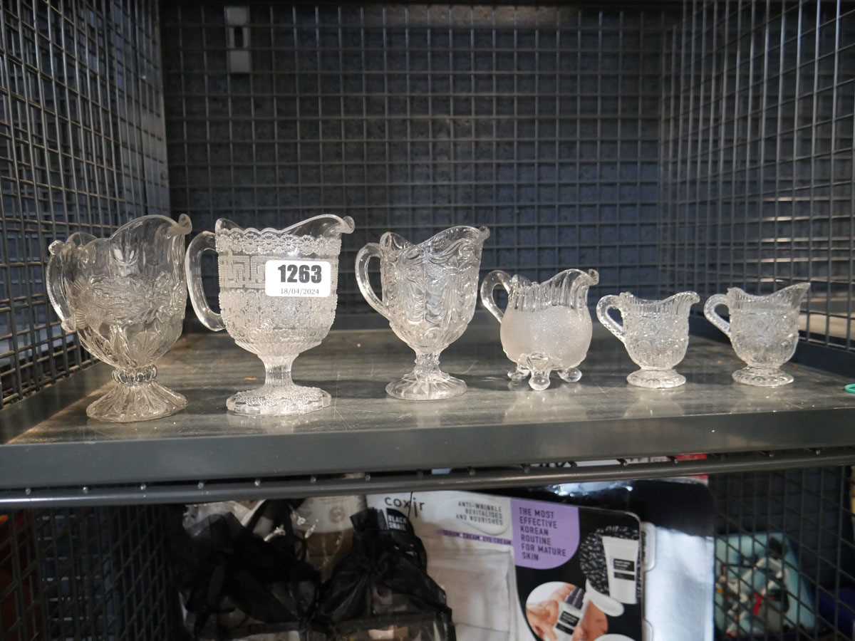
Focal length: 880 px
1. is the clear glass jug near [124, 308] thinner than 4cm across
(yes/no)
no
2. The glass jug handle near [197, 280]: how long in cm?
about 7.0cm
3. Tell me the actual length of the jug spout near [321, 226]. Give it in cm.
about 5.2cm
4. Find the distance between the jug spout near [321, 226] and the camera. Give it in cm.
about 65.3cm
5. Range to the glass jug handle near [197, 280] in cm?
about 66.5cm
